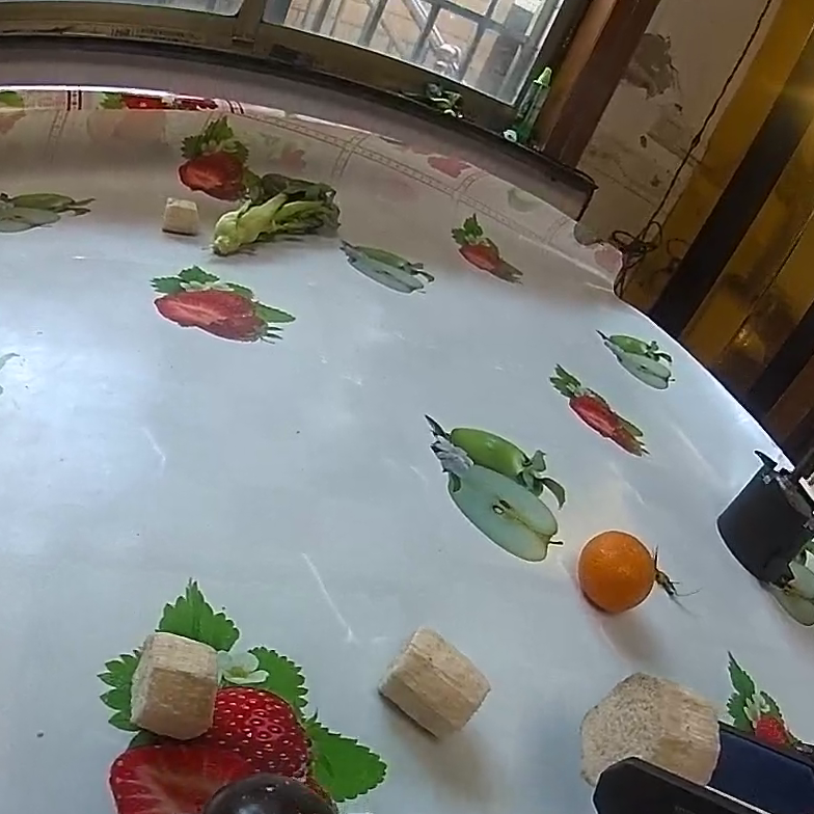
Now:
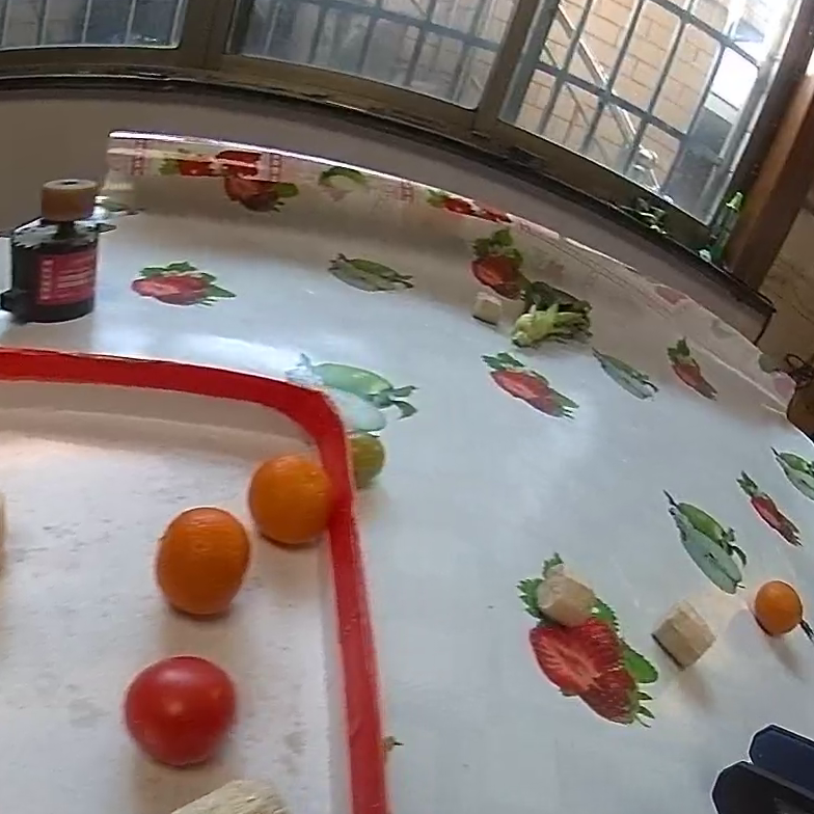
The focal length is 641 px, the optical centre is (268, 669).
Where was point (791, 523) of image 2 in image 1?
[632, 426]
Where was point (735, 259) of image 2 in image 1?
[546, 136]
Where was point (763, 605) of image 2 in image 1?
[592, 574]
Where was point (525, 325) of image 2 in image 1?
[227, 226]
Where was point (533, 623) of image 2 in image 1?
[122, 744]
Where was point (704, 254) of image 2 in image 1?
[510, 135]
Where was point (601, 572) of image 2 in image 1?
[279, 594]
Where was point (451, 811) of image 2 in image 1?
out of view
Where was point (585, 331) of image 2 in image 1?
[329, 223]
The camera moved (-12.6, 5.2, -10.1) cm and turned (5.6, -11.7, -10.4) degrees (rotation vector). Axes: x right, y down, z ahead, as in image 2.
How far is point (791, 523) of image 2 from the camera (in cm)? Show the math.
Same point in image 1: (632, 426)
Lens distortion: too large to triangulate
Estimated depth ≈ 43.4 cm
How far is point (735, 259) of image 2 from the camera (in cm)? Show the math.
Same point in image 1: (546, 136)
Lens distortion: too large to triangulate
Estimated depth ≈ 91.3 cm
